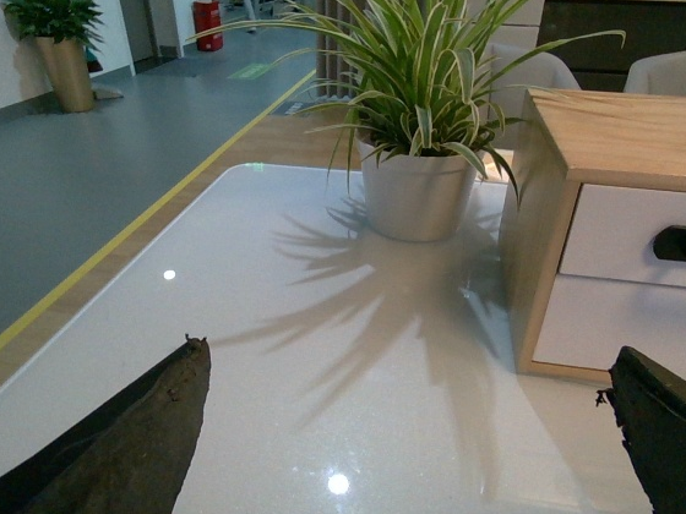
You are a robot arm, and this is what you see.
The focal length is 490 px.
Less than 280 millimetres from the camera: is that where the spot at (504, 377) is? Nope
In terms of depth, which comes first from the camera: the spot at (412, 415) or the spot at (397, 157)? The spot at (412, 415)
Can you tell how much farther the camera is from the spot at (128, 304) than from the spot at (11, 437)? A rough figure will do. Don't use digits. One hundred fifty-two millimetres
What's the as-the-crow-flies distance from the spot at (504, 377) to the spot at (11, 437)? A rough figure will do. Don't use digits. Four hundred thirty millimetres
